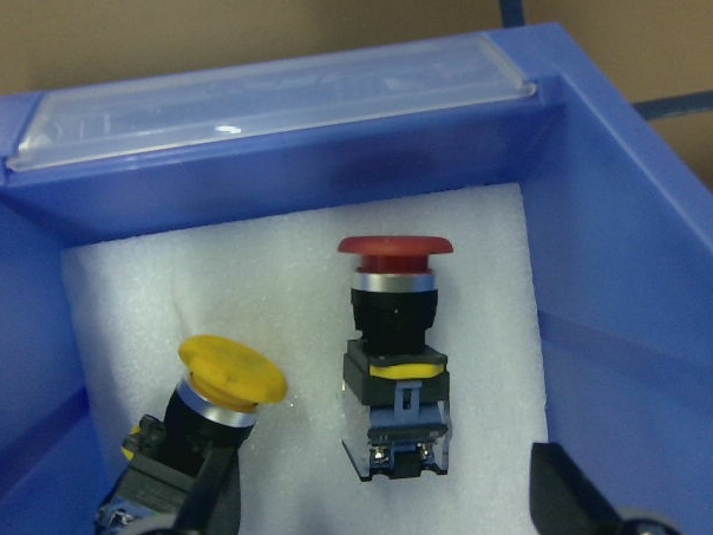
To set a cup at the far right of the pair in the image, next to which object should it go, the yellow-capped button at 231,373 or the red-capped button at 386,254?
The red-capped button.
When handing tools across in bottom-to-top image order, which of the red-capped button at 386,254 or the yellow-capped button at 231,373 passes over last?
The red-capped button.
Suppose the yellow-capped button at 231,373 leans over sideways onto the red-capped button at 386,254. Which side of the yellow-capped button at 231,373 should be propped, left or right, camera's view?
Right.
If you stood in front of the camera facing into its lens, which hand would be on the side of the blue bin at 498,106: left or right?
Left.
